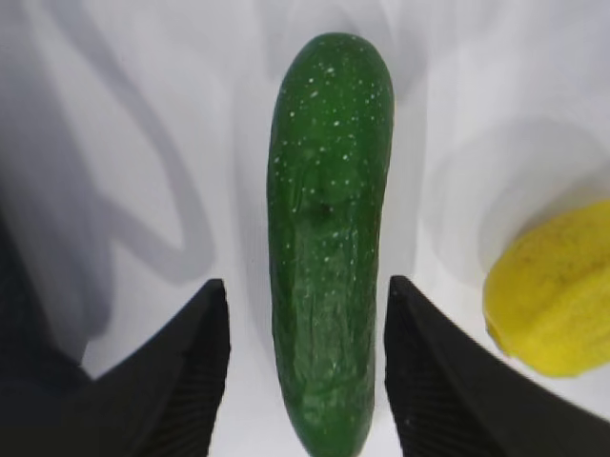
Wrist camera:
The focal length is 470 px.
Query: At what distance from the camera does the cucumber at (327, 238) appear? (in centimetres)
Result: Estimated at 17.5 centimetres.
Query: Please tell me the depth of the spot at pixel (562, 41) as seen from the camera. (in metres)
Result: 0.178 metres, roughly.
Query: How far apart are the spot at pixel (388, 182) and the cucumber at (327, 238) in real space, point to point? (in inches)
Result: Roughly 1.9 inches in a straight line.
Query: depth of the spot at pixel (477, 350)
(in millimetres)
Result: 85 millimetres, roughly.
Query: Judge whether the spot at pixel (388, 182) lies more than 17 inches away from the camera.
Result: No.
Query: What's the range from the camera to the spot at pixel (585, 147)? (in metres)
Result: Roughly 0.185 metres.
